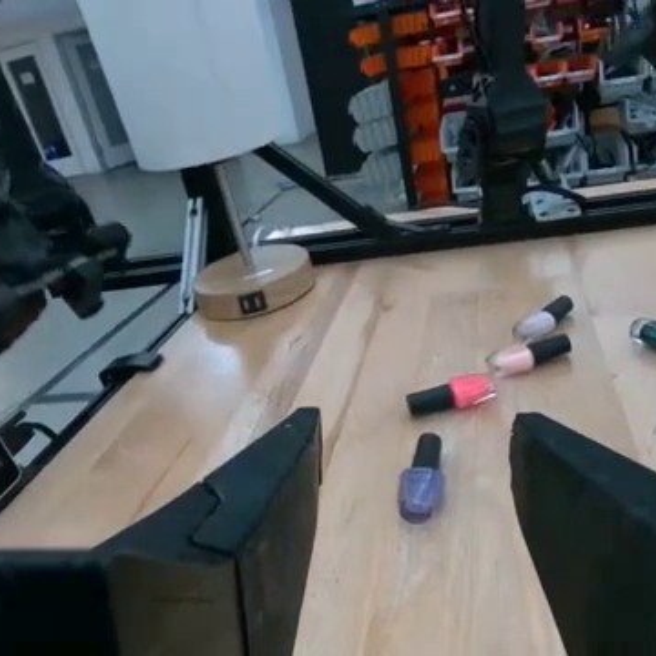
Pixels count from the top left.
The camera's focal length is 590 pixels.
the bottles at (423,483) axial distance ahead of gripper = 184 mm
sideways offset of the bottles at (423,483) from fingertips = 28 mm right
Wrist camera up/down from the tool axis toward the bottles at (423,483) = down
